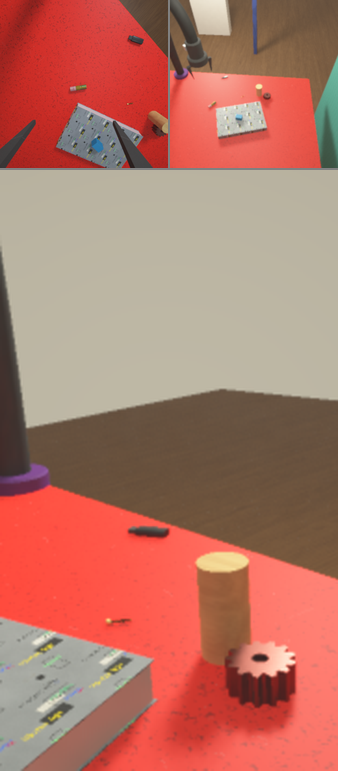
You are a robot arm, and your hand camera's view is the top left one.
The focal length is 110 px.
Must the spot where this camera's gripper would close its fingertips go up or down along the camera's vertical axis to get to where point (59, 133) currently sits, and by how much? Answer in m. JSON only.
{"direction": "down", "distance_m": 0.129}

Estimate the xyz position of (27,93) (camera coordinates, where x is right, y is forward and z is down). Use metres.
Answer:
(-0.180, 0.346, 0.031)

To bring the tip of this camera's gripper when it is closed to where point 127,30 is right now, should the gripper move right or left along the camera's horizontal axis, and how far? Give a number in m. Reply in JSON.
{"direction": "right", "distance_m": 0.135}

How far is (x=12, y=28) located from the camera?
30.5 centimetres

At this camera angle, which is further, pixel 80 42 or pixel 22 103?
pixel 22 103

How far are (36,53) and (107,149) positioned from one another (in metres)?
0.380

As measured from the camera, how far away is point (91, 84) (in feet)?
1.122

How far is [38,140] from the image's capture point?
384 mm

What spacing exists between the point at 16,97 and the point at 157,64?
454 millimetres

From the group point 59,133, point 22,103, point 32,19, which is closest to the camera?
point 32,19

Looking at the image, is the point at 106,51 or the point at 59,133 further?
the point at 59,133

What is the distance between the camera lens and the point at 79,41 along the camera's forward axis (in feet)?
1.030

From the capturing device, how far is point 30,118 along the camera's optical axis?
0.365 m

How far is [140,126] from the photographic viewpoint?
37.5 centimetres

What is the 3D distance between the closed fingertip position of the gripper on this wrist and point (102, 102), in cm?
24.4

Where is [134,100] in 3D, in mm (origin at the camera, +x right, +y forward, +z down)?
(164, 355, 54)

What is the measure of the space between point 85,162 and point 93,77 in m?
0.324

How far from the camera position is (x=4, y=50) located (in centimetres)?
31.7

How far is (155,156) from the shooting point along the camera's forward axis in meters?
0.403

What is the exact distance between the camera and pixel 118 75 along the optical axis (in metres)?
0.336

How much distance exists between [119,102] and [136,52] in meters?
0.162

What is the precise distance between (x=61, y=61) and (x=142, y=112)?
313 mm

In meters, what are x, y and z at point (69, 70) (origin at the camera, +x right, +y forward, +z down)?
(-0.044, 0.332, -0.041)

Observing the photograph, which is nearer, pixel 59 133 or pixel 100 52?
pixel 100 52

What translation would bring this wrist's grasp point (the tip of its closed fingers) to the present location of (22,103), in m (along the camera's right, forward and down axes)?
(-0.189, 0.231, 0.022)

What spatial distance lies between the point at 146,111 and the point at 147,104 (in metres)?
0.025

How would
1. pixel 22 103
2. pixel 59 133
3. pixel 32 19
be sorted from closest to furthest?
1. pixel 32 19
2. pixel 22 103
3. pixel 59 133
